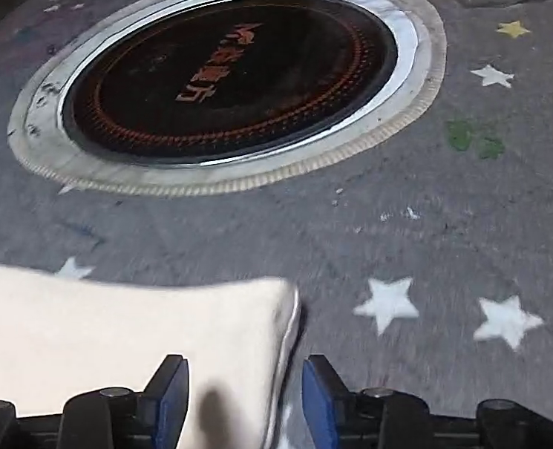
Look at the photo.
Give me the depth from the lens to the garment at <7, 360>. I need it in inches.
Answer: about 8.1 inches
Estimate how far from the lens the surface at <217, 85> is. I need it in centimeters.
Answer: about 35.4 centimeters
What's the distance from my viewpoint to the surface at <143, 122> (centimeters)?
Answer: about 33.7 centimeters
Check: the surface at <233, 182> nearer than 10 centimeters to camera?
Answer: no
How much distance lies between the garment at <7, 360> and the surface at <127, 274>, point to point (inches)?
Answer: about 2.6 inches
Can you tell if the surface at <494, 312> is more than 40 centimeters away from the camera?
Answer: no
